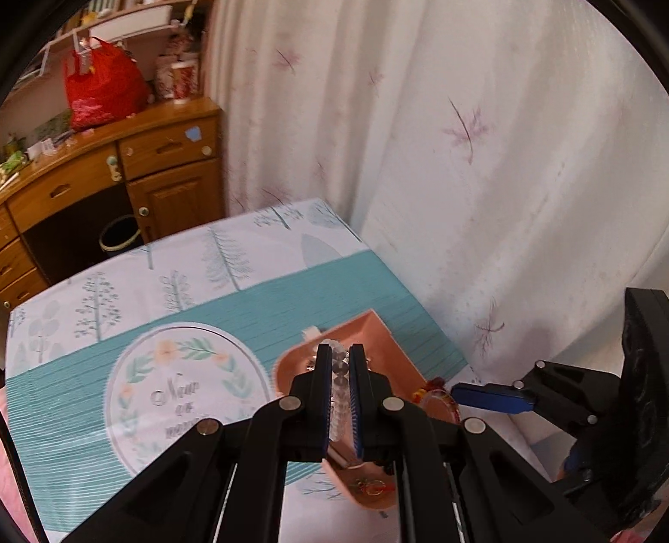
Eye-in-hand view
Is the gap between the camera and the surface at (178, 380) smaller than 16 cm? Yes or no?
no
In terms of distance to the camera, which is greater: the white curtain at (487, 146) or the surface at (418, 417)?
white curtain at (487, 146)
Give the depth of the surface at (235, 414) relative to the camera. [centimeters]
21.9
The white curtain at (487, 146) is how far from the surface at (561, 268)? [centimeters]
15.1
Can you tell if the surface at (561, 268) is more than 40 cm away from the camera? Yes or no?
no
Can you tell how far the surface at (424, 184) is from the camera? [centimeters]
28.8
